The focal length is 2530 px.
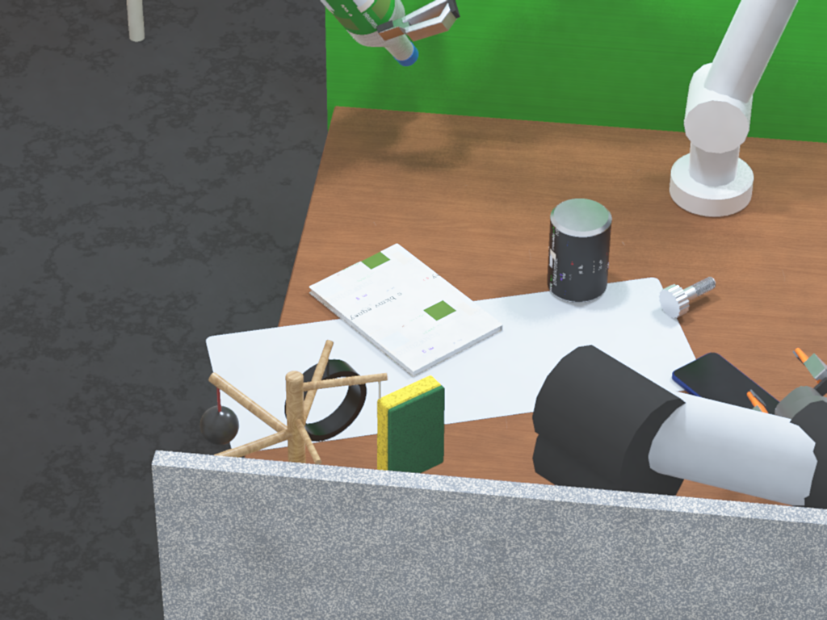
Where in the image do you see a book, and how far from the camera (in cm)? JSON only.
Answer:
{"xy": [405, 309], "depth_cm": 305.8}

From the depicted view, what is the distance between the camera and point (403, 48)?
10.668ft

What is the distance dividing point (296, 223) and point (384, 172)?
975mm

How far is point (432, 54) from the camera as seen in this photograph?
3.337m

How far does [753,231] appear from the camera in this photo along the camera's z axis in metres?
3.199

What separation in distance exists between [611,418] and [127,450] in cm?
145.1

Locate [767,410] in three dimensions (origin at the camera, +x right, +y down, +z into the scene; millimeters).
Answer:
(410, 116, 2921)

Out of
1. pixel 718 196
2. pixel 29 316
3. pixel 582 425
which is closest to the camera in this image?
pixel 582 425

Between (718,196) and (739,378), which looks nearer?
(739,378)

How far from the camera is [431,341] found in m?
3.012

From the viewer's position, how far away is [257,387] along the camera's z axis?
2.960m

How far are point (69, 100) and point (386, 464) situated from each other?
202.9 cm

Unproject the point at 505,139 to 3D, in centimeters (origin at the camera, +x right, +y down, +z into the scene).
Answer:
(12.2, -22.7, 335.1)

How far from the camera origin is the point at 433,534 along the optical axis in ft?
7.836

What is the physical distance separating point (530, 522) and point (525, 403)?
0.586 metres

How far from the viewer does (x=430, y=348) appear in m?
3.002

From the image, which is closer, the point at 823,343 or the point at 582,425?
the point at 582,425

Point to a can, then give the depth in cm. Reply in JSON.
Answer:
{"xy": [579, 250], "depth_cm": 302.8}

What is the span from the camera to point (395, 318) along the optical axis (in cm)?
304.4
